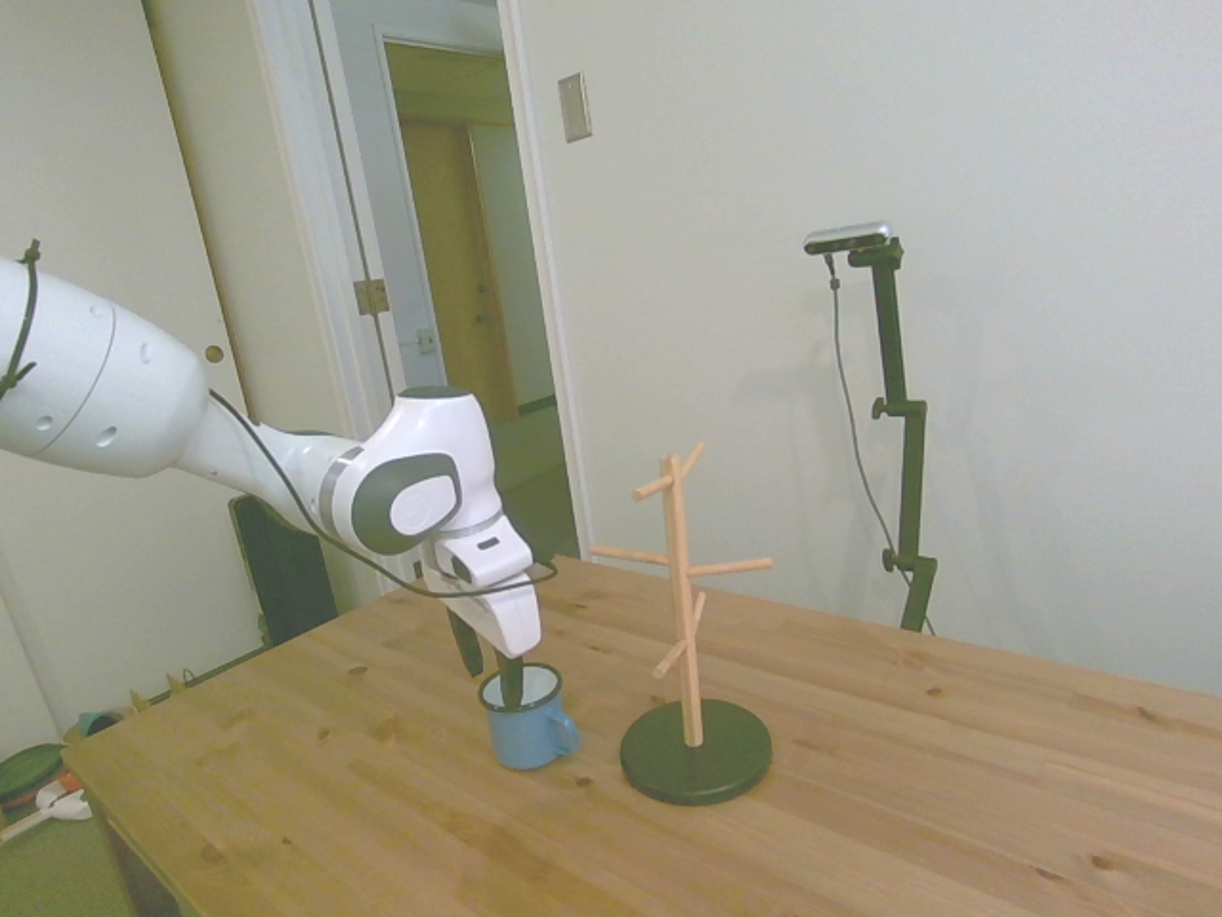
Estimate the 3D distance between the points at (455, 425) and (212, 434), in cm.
19.8
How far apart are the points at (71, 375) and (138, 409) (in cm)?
4.0
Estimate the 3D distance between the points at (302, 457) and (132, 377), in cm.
23.1
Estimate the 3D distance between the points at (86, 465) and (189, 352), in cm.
9.5
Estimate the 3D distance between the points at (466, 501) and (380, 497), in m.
0.10
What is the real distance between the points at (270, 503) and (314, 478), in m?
0.06
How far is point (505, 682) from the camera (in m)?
0.78
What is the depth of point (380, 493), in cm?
62.7
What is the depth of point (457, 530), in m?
0.72
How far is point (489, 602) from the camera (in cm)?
70.4
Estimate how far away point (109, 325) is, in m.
0.46
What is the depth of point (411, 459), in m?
0.65
